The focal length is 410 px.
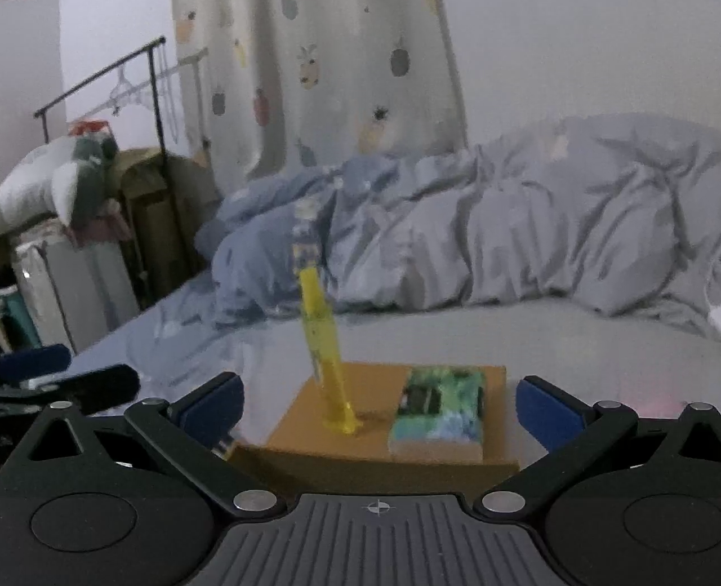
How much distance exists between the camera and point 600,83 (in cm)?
102.1

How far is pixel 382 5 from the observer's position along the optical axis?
114.5 centimetres

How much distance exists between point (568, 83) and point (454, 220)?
2.130 ft

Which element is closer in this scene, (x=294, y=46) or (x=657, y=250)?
(x=657, y=250)

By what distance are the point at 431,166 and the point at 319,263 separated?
47.4cm

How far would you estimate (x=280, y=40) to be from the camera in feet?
4.288

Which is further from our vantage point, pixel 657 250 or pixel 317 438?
pixel 657 250

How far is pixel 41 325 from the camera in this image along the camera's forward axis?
47.98 inches

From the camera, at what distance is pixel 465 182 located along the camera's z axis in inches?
45.69

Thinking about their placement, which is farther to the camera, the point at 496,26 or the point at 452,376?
the point at 496,26

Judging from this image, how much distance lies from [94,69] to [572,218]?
222.4 centimetres

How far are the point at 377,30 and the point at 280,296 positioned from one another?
0.914 metres

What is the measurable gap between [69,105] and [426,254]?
2143 millimetres

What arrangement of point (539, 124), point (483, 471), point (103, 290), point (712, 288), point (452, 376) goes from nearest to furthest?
1. point (483, 471)
2. point (452, 376)
3. point (712, 288)
4. point (539, 124)
5. point (103, 290)

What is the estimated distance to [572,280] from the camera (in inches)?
31.71

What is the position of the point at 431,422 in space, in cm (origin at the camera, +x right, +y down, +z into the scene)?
(7.3, 13.6, 42.7)

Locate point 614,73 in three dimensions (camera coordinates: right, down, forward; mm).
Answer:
(771, -665, 992)

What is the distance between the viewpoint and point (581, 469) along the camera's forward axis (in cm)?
6.2

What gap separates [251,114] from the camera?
4.653ft

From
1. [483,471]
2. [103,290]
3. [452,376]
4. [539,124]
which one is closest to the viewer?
[483,471]

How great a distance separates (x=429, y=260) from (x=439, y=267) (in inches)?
0.96

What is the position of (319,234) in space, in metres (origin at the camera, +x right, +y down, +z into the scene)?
(-0.101, -0.143, 1.034)

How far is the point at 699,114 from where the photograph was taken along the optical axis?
920mm
